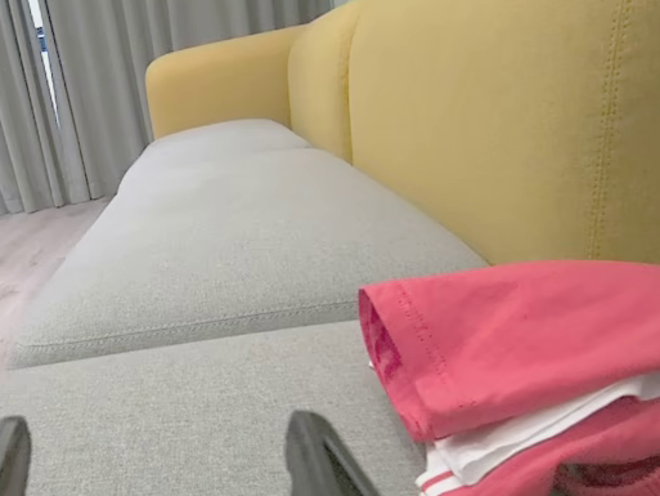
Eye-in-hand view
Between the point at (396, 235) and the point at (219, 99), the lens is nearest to the point at (396, 235).
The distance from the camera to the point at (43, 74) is 3.52 m.
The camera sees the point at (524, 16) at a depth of 0.74 m.
